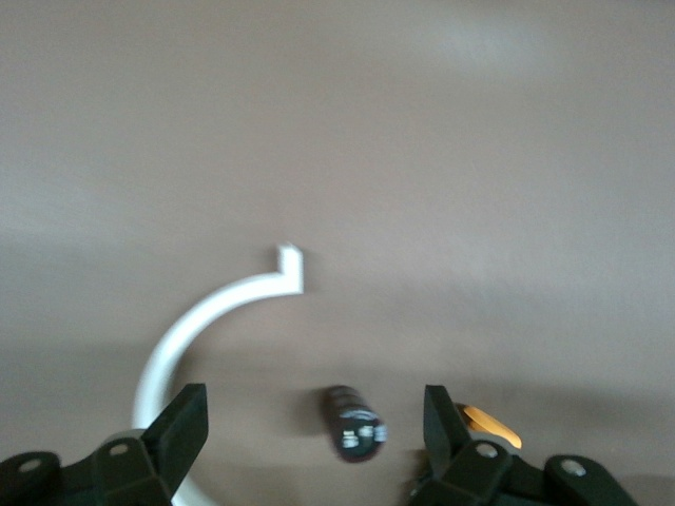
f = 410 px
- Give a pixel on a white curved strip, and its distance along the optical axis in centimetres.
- <201, 328>, 22.7 cm
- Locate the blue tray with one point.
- I don't see any blue tray in this image.
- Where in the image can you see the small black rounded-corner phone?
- I don't see the small black rounded-corner phone anywhere in the frame.
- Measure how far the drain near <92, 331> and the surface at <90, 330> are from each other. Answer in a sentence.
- This photo doesn't show any drain.
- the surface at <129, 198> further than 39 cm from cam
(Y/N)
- N.
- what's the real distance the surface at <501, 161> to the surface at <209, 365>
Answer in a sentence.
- I get 23.2 cm.
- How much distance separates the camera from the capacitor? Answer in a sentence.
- It's about 20.8 cm away.
